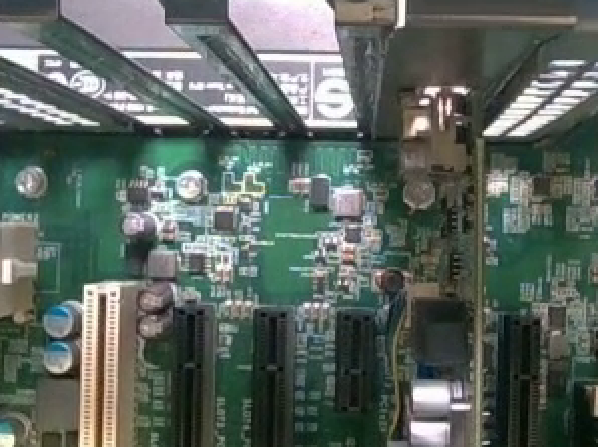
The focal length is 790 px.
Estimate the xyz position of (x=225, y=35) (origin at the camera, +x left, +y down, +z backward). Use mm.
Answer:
(9, -24, -101)

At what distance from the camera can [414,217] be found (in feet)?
0.661

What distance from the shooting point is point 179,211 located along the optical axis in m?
0.207

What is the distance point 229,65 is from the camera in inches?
4.75

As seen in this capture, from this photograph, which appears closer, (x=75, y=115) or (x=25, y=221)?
(x=75, y=115)

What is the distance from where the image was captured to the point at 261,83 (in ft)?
0.450

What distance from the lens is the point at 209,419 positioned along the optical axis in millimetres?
205

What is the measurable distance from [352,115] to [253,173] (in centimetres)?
3.2

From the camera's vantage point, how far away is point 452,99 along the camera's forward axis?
0.469 feet

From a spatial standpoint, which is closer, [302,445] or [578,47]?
[578,47]

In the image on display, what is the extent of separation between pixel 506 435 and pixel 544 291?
38mm

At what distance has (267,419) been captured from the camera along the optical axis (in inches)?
7.97

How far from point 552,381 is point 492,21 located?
0.130 metres

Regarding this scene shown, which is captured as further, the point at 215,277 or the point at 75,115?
the point at 215,277

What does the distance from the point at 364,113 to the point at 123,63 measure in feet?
0.185

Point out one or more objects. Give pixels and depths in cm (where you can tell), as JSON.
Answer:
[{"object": "green motherboard", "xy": [300, 259], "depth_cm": 20.4}, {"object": "gpu", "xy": [436, 409]}]

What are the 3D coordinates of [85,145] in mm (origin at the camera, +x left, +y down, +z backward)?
(55, -20, -210)

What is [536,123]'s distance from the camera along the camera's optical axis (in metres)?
0.162
